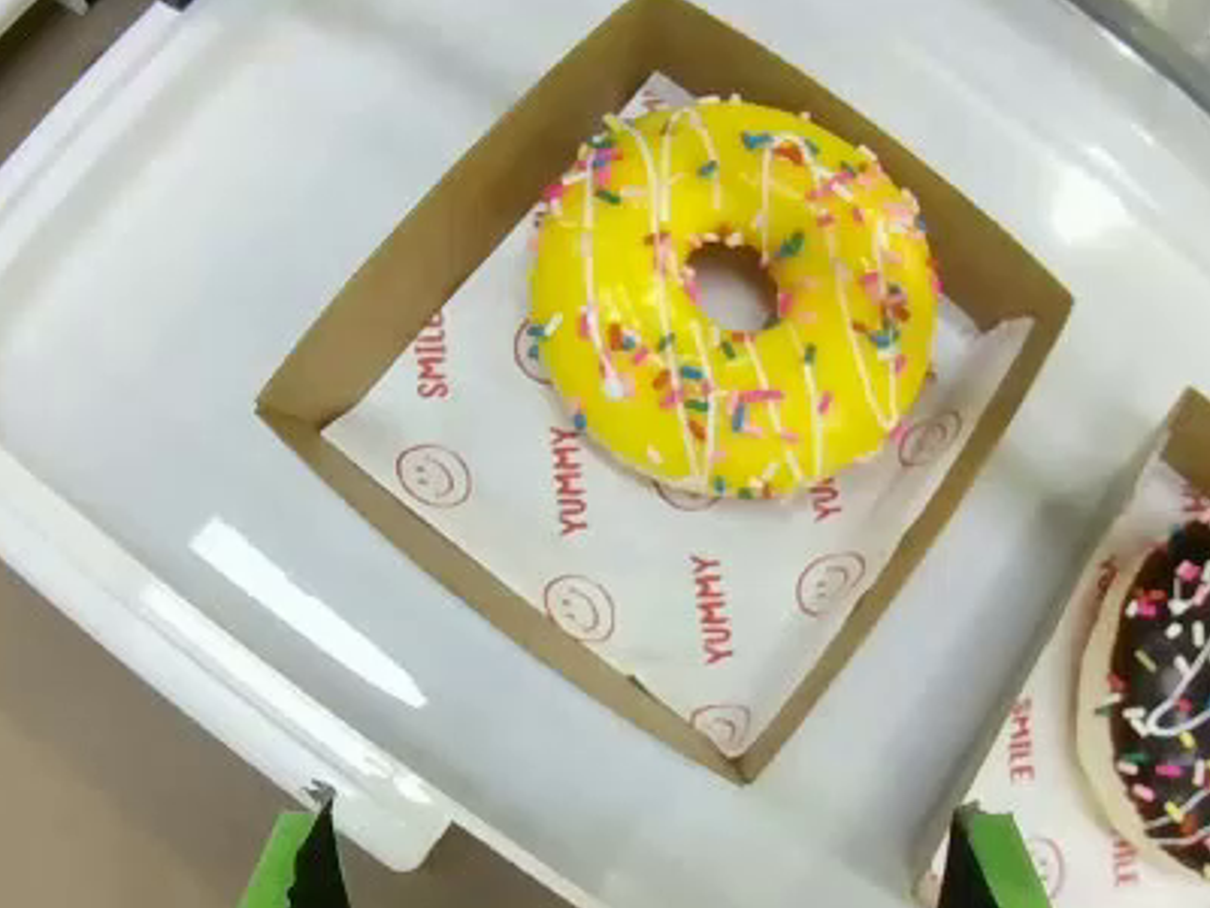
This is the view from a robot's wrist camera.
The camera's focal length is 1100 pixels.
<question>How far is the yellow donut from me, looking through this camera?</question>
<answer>22.8 cm.</answer>
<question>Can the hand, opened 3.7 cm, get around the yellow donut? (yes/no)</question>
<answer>No.</answer>
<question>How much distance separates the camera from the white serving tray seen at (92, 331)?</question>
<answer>24.1 cm.</answer>
